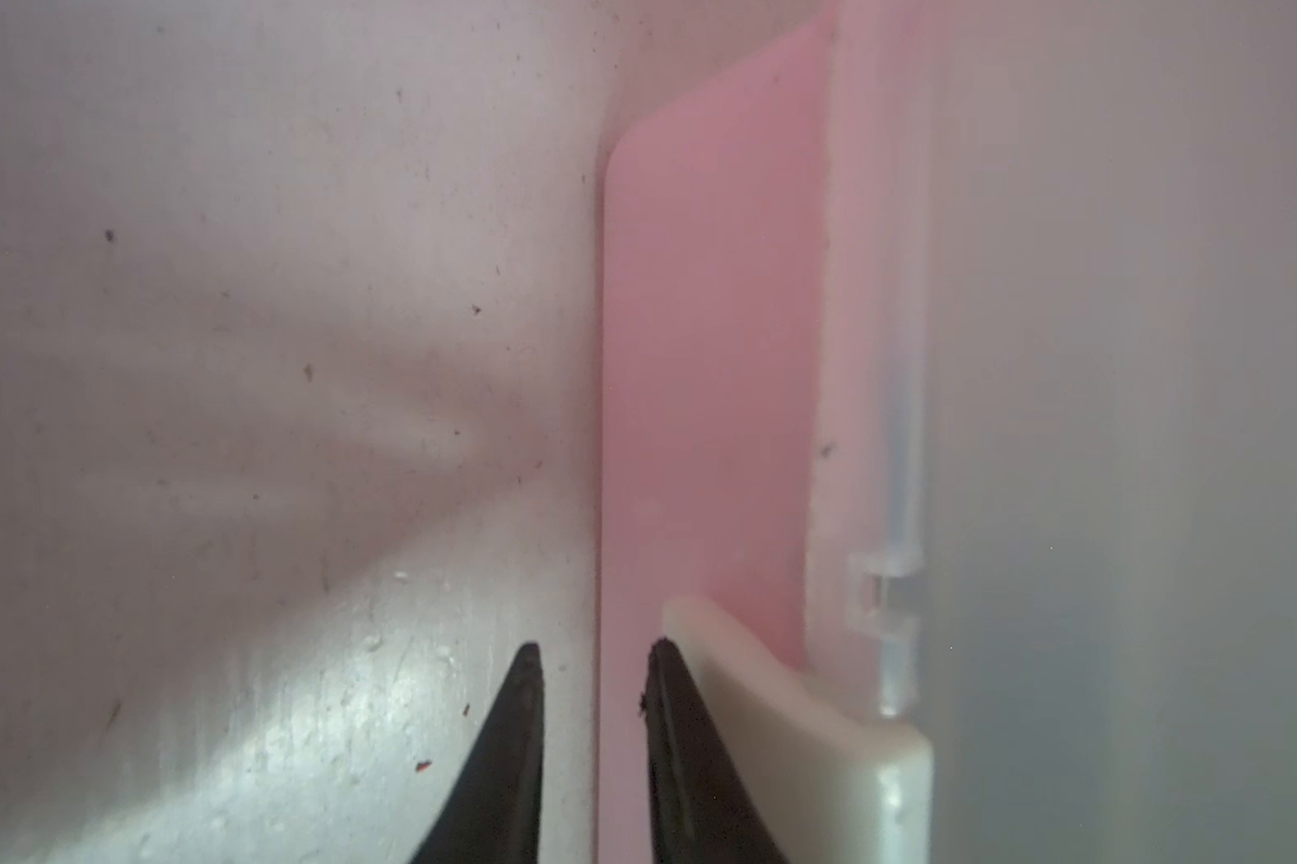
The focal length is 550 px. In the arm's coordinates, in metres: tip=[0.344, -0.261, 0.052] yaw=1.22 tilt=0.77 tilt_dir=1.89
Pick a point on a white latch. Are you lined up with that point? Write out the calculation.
White latch: at (780, 702)
Spot straight below the gripper: (477, 601)
Error right in the picture ≈ 0.014 m
Error up in the picture ≈ 0.006 m, after correcting for the viewing angle (in raw pixels, the point is below the landing spot)
Picture right, in the arm's axes = (cos(yaw), sin(yaw)) = (cos(1.22), sin(1.22)) = (0.344, 0.939)
Picture up, in the arm's axes = (-sin(yaw), cos(yaw)) = (-0.939, 0.344)
Move = error right · picture right + error up · picture up = 0.014 · (0.344, 0.939) + 0.006 · (-0.939, 0.344) = (-0.001, 0.015) m
New position = tip + move = (0.344, -0.261) + (-0.001, 0.015) = (0.343, -0.246) m
Distance to move = √((-0.001)² + 0.015²) = 0.015 m
Lined up (within 0.02 m)? 0.015 < 0.02, so yes
